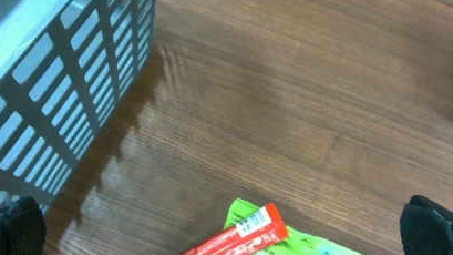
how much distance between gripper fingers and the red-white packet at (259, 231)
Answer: ~26.3cm
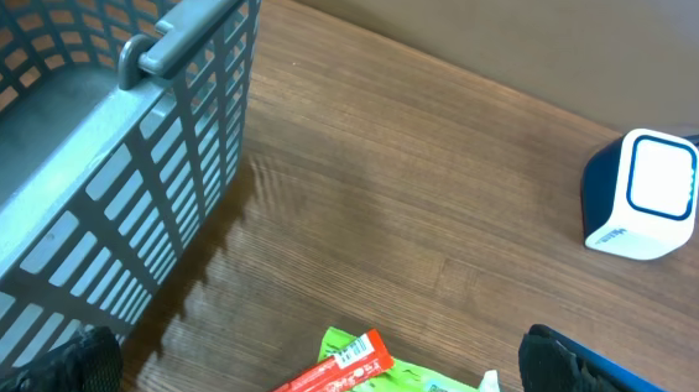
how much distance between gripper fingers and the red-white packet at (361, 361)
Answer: ~26.3cm
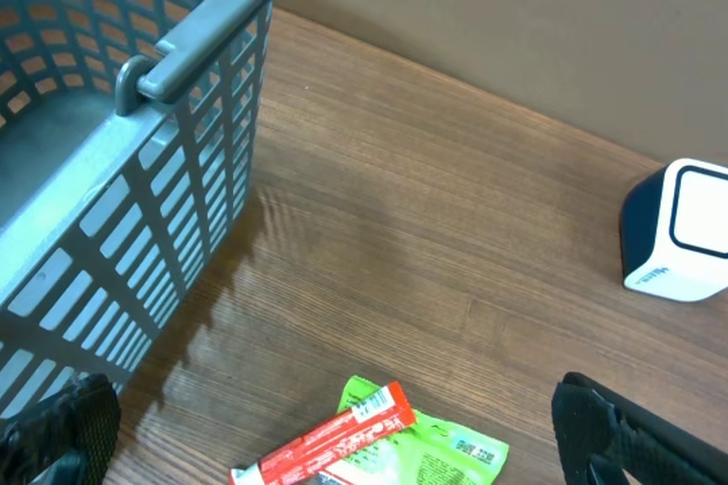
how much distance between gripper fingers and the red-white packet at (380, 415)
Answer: ~26.3cm
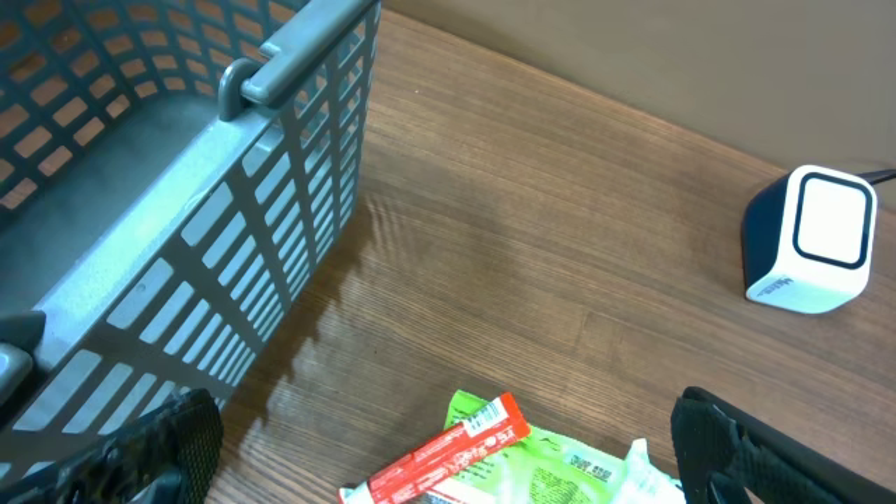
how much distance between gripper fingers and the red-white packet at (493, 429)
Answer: ~26.3cm
